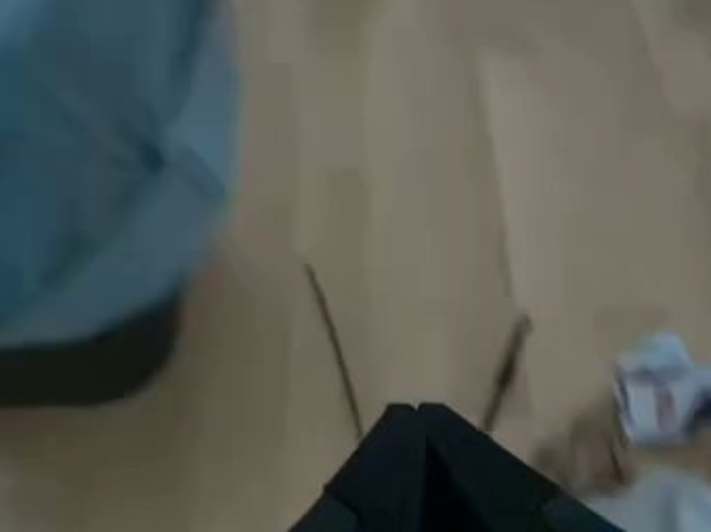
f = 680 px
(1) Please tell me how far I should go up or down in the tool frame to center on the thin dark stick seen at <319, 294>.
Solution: You'd move 2.8 inches down.
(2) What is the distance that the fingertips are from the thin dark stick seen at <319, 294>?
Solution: Looks like 11.5 inches.
